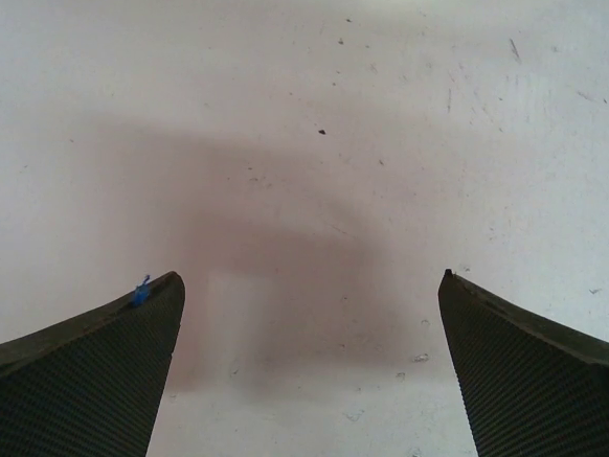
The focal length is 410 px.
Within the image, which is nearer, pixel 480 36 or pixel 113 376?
pixel 113 376

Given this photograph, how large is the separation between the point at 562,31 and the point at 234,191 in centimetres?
21.6

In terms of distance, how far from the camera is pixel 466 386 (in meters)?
0.12

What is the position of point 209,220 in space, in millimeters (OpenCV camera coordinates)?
(-44, -4, 192)

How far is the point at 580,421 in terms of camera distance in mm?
69

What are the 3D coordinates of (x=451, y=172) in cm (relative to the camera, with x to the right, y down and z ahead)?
(7.5, -2.9, 20.7)

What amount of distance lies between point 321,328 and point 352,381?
2.5 centimetres

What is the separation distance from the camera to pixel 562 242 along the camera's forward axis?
19.8cm

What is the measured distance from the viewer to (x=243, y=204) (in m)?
0.20

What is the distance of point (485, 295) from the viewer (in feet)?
0.38

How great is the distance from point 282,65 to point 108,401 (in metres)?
0.18

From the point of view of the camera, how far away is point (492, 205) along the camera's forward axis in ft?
0.66

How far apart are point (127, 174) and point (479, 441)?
7.06 inches

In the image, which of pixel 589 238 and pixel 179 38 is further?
pixel 179 38

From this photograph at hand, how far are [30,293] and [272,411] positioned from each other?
115 mm

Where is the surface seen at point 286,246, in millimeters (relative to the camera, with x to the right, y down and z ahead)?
(-8, 8, 190)

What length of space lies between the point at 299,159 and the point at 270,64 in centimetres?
5.8

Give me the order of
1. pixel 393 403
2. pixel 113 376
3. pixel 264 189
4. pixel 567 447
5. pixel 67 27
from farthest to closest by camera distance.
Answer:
1. pixel 67 27
2. pixel 264 189
3. pixel 393 403
4. pixel 113 376
5. pixel 567 447

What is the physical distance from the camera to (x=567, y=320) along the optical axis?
0.19 meters

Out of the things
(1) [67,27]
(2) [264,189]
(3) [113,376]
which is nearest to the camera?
(3) [113,376]

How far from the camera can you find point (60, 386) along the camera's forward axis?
79 mm

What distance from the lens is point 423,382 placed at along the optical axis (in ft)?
0.57
